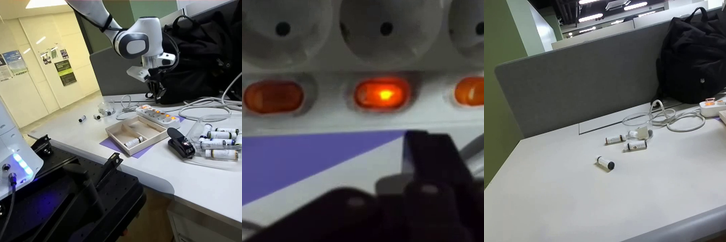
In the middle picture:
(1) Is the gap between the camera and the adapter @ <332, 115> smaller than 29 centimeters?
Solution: yes
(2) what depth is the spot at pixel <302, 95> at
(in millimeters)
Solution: 197 millimeters
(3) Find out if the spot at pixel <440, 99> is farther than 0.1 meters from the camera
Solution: yes
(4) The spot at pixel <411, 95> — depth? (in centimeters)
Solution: 21.0 centimeters
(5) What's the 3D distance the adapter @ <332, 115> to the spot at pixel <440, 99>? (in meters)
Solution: 0.044 meters
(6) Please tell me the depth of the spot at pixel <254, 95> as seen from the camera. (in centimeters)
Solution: 19.2 centimeters
